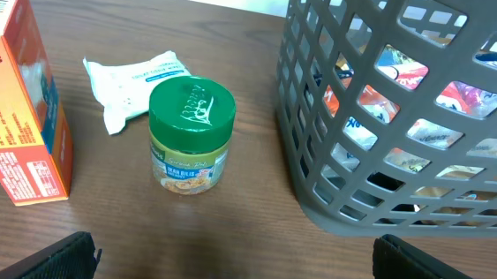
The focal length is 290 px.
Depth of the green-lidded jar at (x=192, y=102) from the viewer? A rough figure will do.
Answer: approximately 22 centimetres
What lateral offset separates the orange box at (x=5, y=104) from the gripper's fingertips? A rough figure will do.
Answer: left by 13 centimetres
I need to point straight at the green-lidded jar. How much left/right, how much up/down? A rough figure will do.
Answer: left by 3 centimetres and up by 1 centimetre
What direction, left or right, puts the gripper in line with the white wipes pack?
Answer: left
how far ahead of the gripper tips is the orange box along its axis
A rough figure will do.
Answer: approximately 8 centimetres
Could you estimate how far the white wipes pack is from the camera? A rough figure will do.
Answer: approximately 29 centimetres
